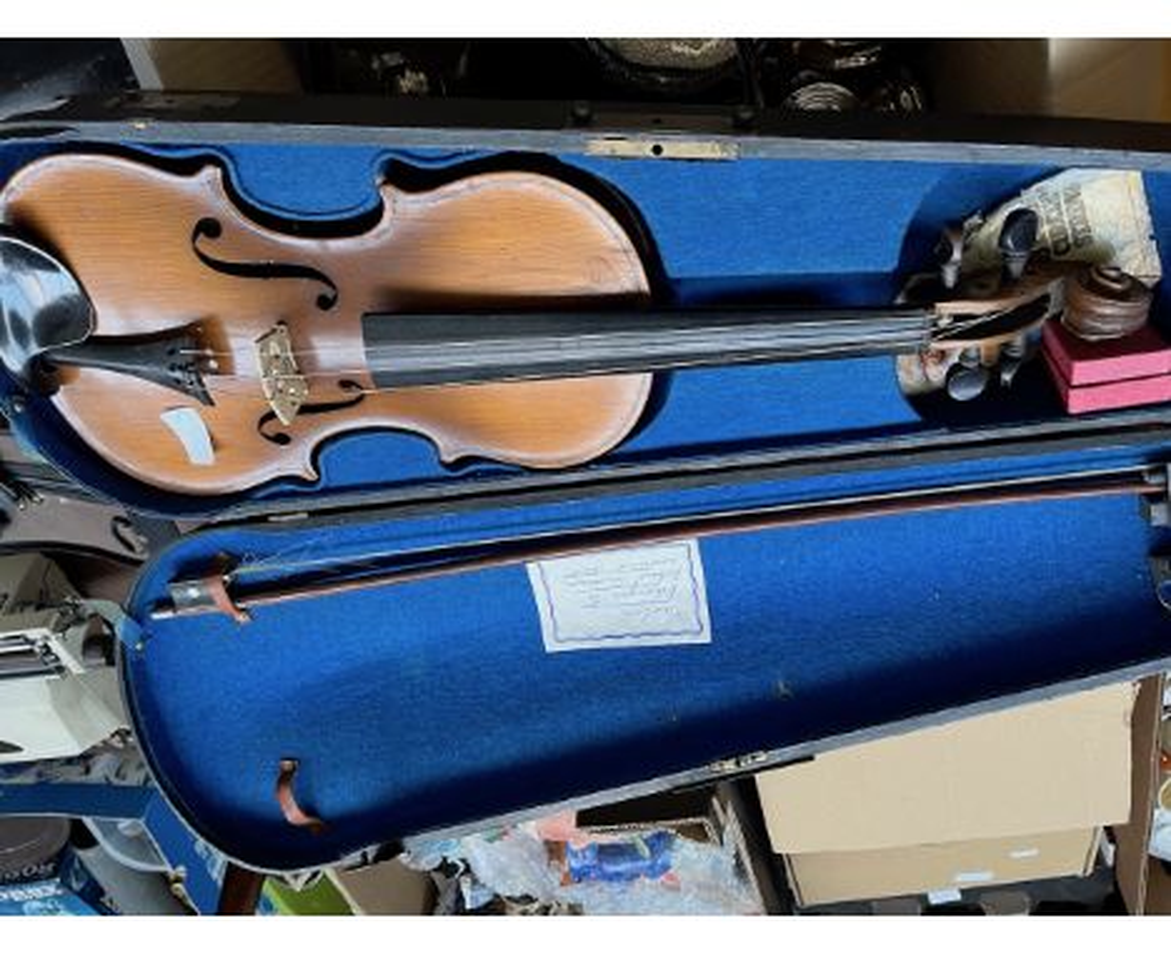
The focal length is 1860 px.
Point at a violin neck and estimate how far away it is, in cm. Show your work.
Pixel: (619, 344)
Endpoints: (369, 354), (929, 329)
Apparent size = √((929 − 369)² + (354 − 329)²) = 561 px
True size ≈ 26.5 cm
Distance = focal length × true size / apparent size = 1860 × 26.5 / 561 = 87.9 cm
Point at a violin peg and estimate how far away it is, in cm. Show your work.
Pixel: (1017, 241)
Endpoints: (1009, 279), (1024, 208)
Apparent size = √((1024 − 1009)² + (279 − 208)²) = 73 px
True size ≈ 3.3 cm
Distance = focal length × true size / apparent size = 1860 × 3.3 / 73 = 84.1 cm
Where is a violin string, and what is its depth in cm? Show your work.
Pixel: (754, 356)
Endpoints: (78, 386), (1002, 311)
Apparent size = √((1002 − 78)² + (386 − 311)²) = 927 px
True size ≈ 47.0 cm
Distance = focal length × true size / apparent size = 1860 × 47.0 / 927 = 94.3 cm
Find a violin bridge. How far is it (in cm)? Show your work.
Pixel: (281, 374)
Endpoints: (273, 326), (291, 424)
Apparent size = √((291 − 273)² + (424 − 326)²) = 100 px
True size ≈ 4.9 cm
Distance = focal length × true size / apparent size = 1860 × 4.9 / 100 = 91.1 cm
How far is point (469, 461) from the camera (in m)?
0.979
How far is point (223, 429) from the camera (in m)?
0.972
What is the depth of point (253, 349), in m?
0.927
